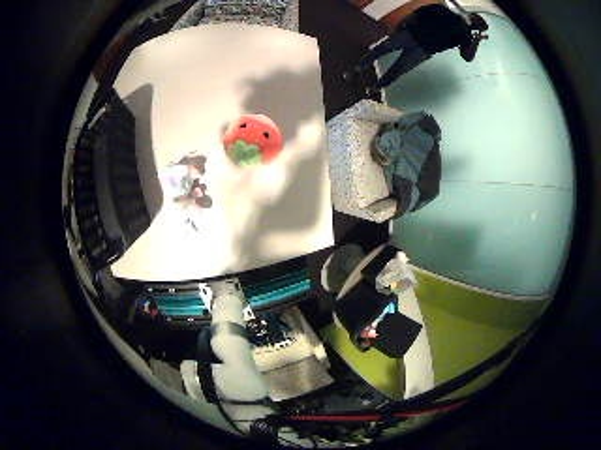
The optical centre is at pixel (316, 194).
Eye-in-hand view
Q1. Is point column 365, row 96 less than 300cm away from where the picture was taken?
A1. yes

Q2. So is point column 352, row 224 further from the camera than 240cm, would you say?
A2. no

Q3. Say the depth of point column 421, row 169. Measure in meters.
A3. 0.986m

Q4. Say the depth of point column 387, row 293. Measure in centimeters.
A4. 79.8cm

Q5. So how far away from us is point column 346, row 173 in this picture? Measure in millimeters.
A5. 1009mm

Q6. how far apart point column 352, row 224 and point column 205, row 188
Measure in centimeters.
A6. 147.3cm

